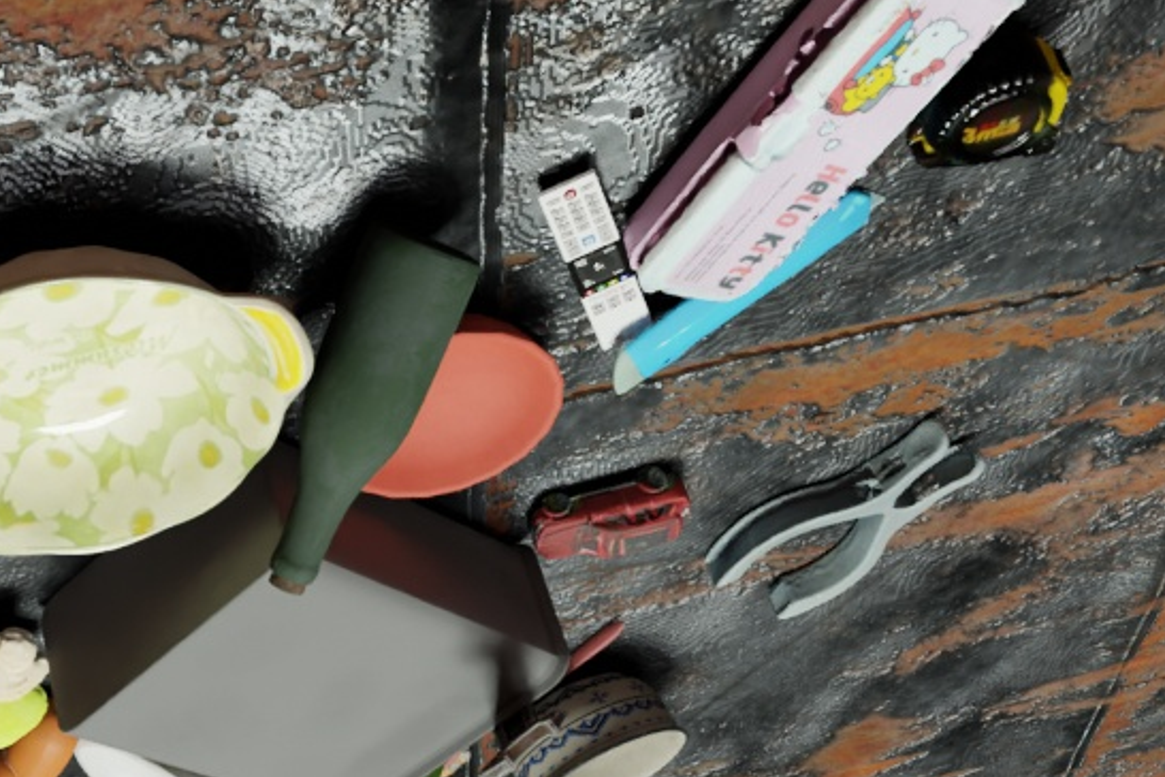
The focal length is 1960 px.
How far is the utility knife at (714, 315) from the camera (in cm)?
96.7
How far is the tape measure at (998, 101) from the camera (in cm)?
88.8
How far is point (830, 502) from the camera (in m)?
1.135
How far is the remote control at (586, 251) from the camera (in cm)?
93.6
